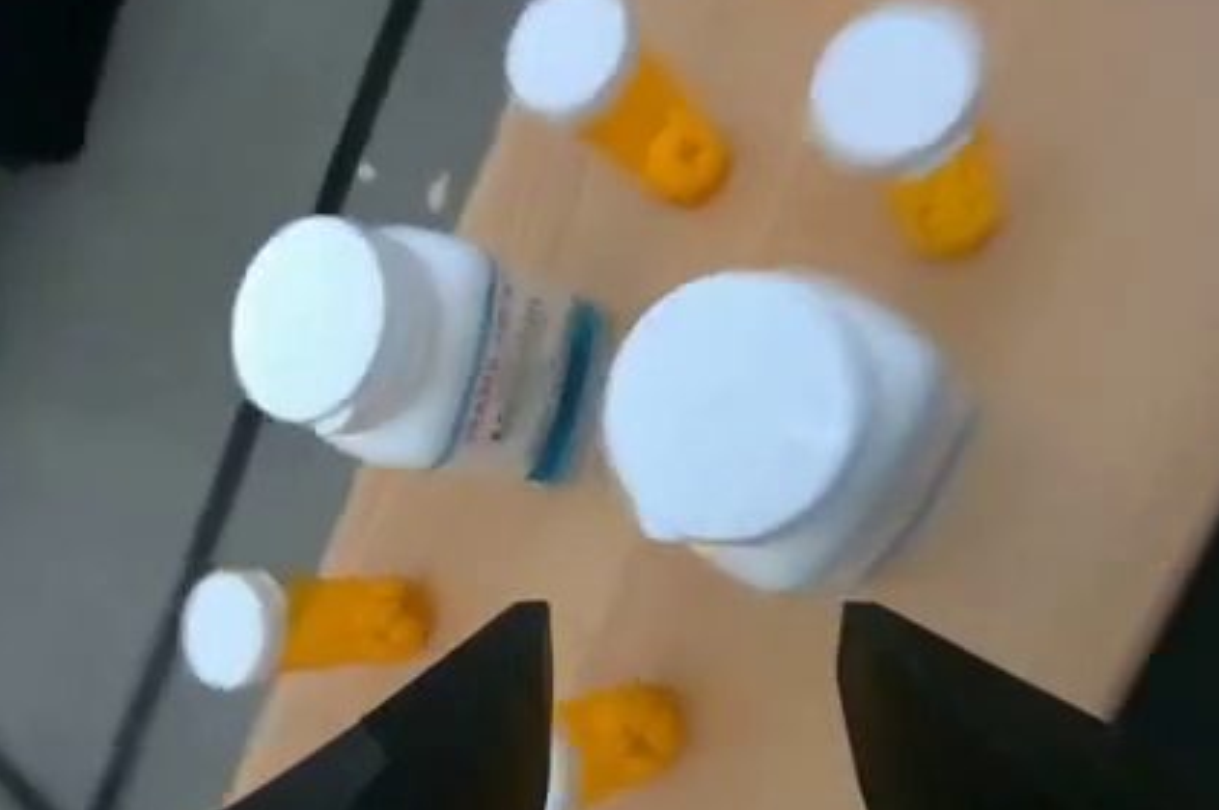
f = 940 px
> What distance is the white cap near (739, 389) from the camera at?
about 12.5 cm
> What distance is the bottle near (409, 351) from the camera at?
about 16.8 cm
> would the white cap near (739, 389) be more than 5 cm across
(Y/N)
N
